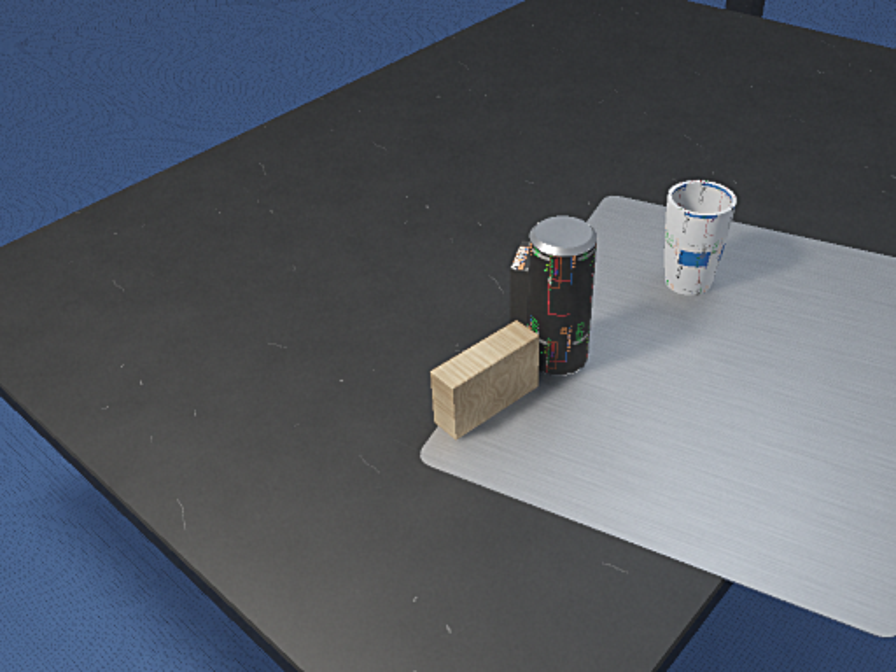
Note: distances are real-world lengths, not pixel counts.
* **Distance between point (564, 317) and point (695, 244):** 0.166 m
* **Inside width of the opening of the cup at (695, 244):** 0.053 m
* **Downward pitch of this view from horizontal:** 40 deg
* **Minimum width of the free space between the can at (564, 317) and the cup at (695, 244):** 0.116 m
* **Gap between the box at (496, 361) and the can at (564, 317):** 0.012 m
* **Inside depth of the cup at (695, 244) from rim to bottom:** 0.092 m
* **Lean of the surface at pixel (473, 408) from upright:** 0 deg
